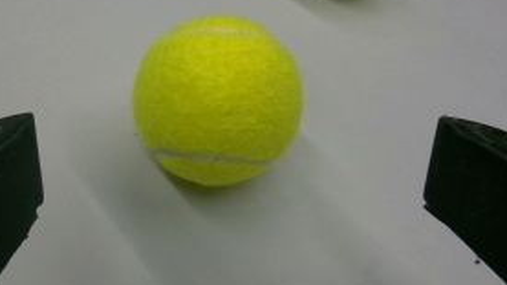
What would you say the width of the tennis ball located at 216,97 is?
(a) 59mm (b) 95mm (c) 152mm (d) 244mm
a
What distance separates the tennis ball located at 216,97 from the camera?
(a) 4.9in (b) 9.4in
a
